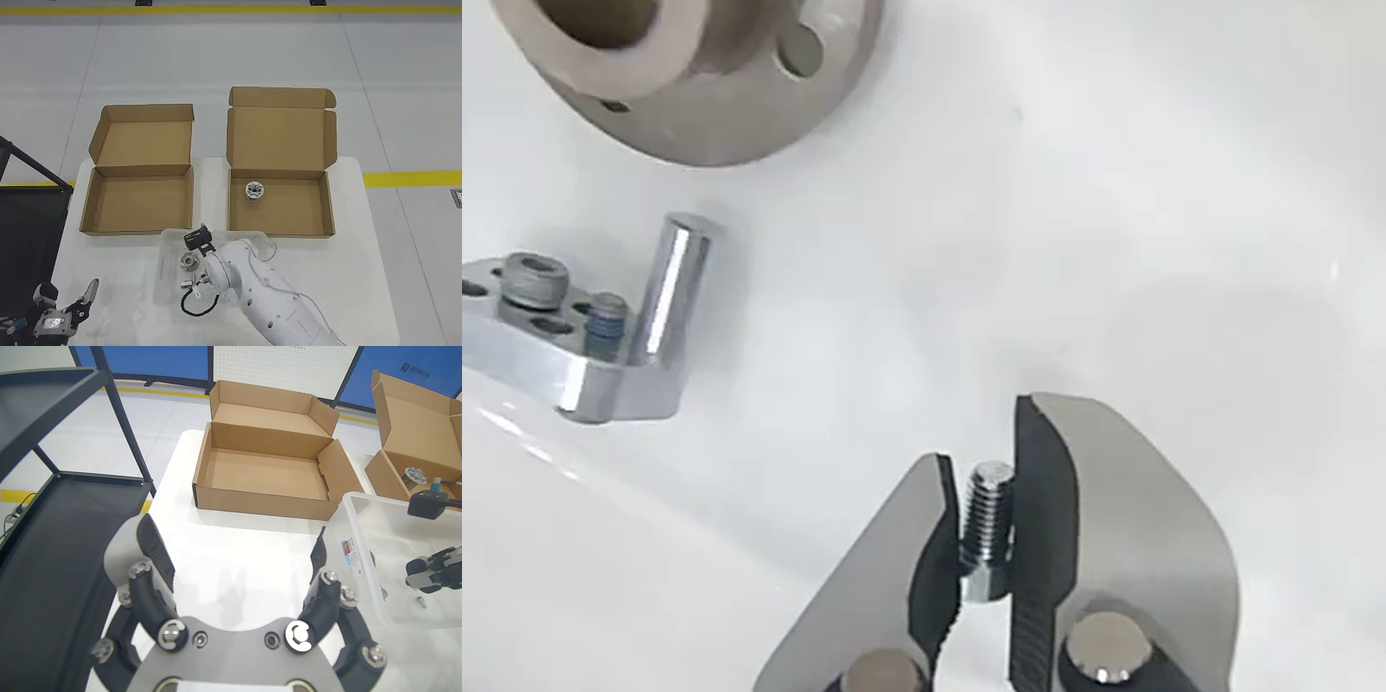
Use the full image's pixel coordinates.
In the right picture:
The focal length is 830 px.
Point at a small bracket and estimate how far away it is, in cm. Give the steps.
Pixel: (548, 326)
Edge pixels: (553, 258), (589, 423)
Size in the image = sqrt((589 - 553)^2 + (423 - 258)^2) = 169 px
Real size: about 3.0 cm
Depth = focal length * real size / size in the image = 830 * 3.0 / 169 = 14.7 cm
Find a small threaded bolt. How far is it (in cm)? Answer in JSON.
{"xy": [981, 542], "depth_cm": 11.9}
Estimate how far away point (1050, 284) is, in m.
0.14
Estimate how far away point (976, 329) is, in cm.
14.3
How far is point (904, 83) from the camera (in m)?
0.12
